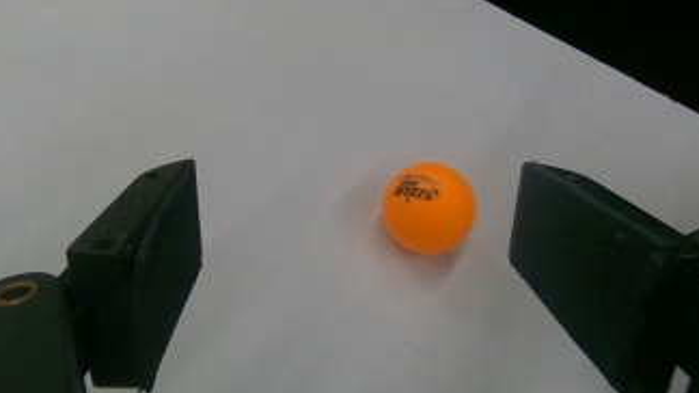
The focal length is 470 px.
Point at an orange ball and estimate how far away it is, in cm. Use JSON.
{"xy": [430, 201], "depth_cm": 18.9}
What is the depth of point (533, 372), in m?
0.19
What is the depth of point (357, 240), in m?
0.21
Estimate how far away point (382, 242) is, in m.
0.22
